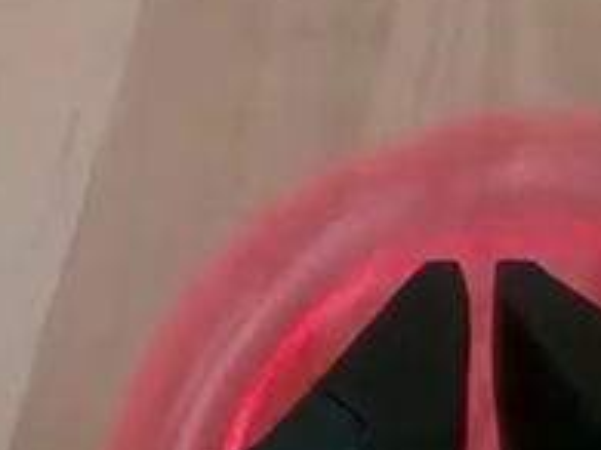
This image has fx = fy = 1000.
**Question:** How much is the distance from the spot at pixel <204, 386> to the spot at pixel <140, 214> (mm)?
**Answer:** Around 34 mm, point to point.

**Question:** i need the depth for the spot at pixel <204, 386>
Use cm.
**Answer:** Maybe 18.2 cm.

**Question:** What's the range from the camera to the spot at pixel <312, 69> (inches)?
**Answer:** The depth is 7.5 in.

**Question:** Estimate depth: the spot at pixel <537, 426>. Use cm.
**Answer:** 8.8 cm.

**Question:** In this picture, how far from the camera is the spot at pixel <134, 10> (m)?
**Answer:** Roughly 0.192 m.

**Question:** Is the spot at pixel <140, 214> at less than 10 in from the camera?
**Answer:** yes

